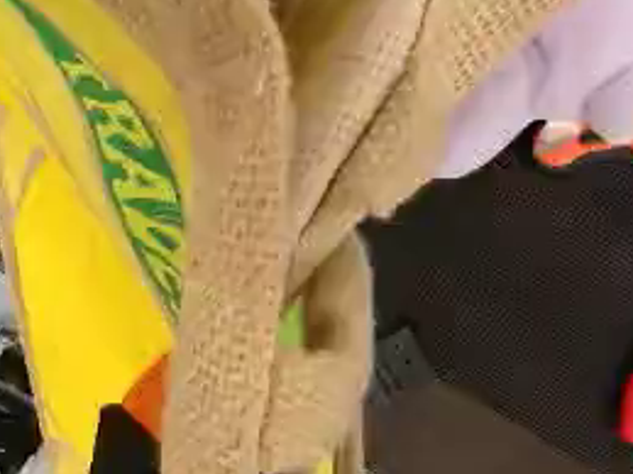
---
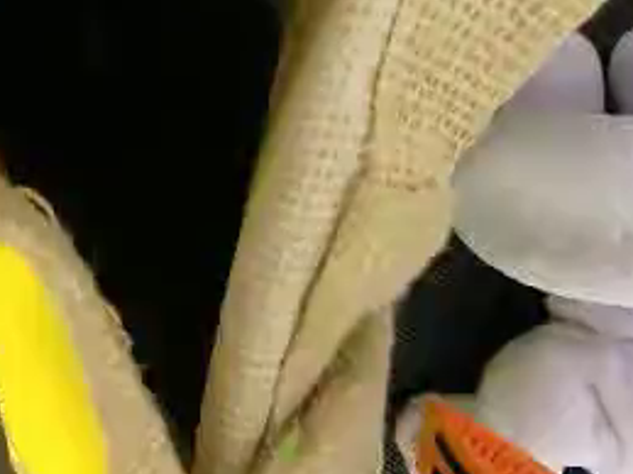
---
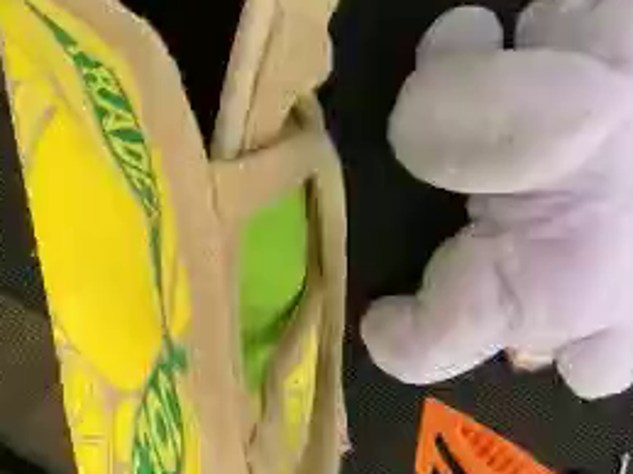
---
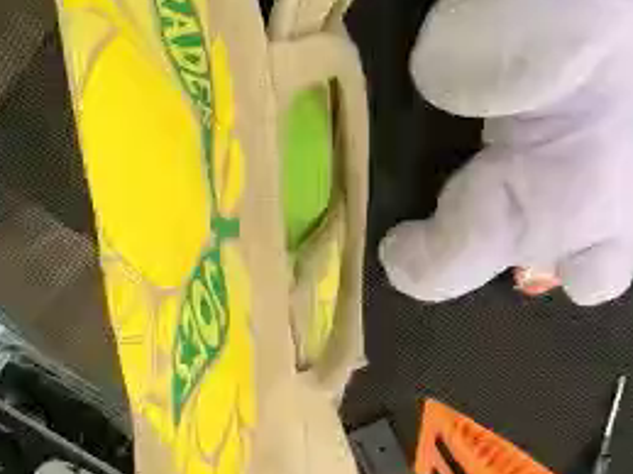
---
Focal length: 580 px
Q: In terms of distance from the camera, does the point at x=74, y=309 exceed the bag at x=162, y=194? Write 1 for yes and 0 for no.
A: 1
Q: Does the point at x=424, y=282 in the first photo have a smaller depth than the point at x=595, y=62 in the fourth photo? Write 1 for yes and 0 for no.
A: 0
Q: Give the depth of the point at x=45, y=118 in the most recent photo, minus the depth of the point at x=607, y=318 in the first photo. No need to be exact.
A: -4 in
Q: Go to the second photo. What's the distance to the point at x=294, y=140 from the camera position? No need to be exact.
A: 3 in
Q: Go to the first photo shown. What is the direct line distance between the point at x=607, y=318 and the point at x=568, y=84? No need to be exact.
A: 10 in
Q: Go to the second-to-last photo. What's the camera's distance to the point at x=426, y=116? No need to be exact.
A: 16 in
